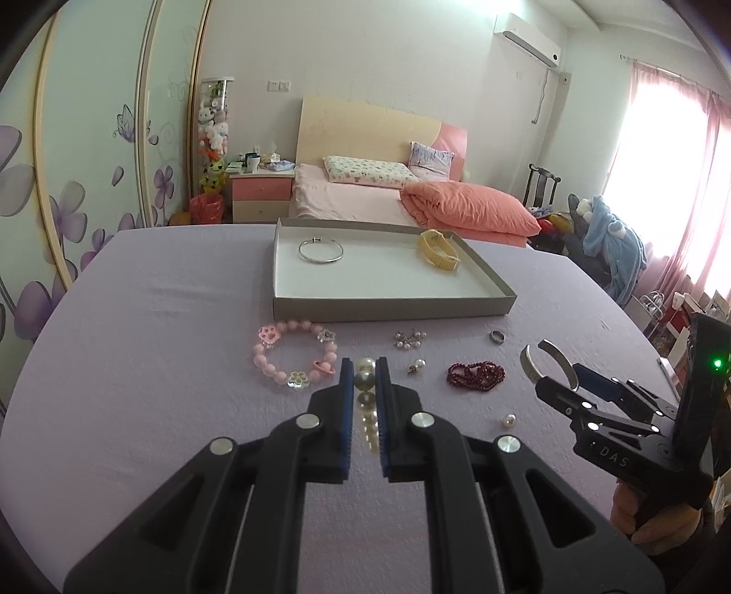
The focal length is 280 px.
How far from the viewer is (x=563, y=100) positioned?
6.341ft

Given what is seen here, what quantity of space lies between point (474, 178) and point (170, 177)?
2692mm

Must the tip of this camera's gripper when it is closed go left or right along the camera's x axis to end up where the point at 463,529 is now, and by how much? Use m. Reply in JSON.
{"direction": "right", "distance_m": 0.019}

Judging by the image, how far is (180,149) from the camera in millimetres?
1483

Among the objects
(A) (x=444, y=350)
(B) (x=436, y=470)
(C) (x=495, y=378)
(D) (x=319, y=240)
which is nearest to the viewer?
(B) (x=436, y=470)

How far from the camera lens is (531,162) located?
2.54 m

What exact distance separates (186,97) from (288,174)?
1.05 meters

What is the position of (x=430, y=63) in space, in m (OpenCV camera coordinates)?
(0.557, -1.986, 1.709)

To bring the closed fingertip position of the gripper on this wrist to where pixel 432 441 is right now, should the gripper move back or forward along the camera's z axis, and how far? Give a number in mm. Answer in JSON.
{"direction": "back", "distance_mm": 67}

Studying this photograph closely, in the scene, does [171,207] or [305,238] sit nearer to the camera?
[305,238]

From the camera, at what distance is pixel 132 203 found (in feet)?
3.30

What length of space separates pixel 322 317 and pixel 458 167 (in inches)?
98.52

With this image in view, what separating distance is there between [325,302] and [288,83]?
217.6 centimetres

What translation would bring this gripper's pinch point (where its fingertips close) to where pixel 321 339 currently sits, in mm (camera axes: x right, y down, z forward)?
(-43, 7, 148)

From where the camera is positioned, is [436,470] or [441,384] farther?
[441,384]

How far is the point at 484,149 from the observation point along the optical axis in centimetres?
234.3

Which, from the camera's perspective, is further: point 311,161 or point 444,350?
point 311,161

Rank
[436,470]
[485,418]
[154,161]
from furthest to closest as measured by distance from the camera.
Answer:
[154,161]
[485,418]
[436,470]

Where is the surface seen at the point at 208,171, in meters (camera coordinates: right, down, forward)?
(-1.150, -0.935, 1.690)

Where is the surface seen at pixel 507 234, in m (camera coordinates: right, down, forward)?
(0.783, -0.347, 1.364)

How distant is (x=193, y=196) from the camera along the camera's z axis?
1888 mm

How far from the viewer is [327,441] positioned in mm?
68

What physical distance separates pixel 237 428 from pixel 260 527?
183mm

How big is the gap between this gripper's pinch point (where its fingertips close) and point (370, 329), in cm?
17.9

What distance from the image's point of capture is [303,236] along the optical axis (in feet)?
1.44

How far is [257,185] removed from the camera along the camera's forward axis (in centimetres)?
176.0

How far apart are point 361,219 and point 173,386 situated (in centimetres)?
124.3
